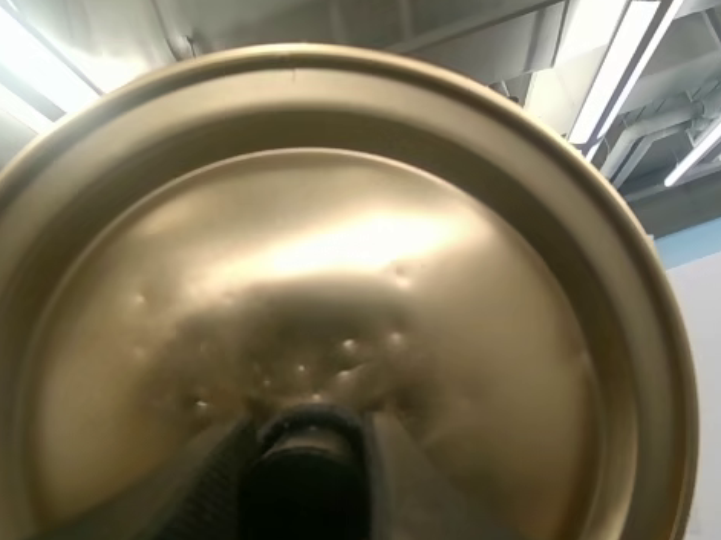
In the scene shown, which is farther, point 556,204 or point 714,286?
point 714,286

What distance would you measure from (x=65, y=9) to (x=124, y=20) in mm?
195

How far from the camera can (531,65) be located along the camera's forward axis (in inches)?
114.43

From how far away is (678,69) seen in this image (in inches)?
136.53

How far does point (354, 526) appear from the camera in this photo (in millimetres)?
110

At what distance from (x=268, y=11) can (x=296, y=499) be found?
97.53 inches

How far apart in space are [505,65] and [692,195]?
8.257ft

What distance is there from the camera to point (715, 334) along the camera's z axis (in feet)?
1.51

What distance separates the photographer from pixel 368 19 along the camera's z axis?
8.081ft

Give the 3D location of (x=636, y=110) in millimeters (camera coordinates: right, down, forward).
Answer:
(1834, -1059, 3945)

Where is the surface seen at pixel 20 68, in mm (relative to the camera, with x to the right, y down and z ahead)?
(-745, -442, 1352)

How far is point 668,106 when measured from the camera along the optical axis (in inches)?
156.14

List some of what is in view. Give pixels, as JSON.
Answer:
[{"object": "golden metal lid", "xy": [296, 231]}]

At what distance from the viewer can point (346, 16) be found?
2427 millimetres

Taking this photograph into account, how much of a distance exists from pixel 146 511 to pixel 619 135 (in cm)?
447.1

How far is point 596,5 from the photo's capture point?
2.62 metres

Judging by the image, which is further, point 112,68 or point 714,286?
point 112,68

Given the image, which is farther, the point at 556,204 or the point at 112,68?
the point at 112,68
